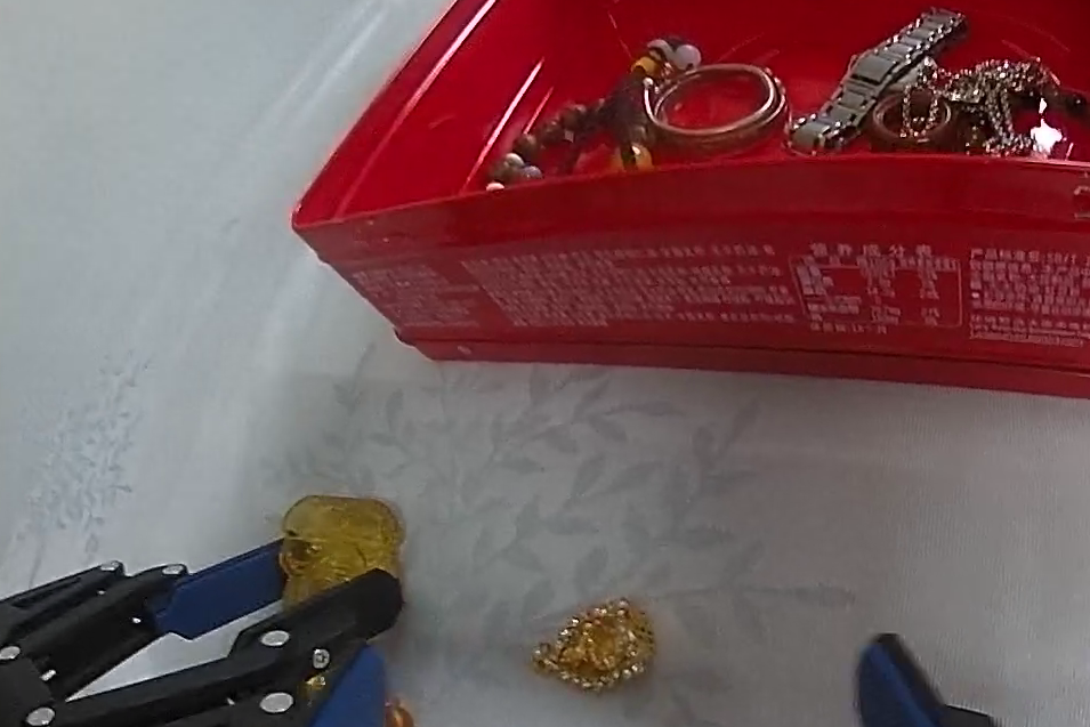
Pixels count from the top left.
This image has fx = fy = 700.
- In the wrist camera image, does the red box at <1068, 272> need to be moved right or left to be at the gold brooch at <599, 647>?
- left
- In the robot's view, is the gold brooch narrower than 38 millimetres?
- yes
- is the red box at <1068, 272> closer to the camera than the gold brooch or farther? one word please
- closer
- If the gold brooch were slid to the red box at <1068, 272>, which way would it move in the image, down or up?
- up
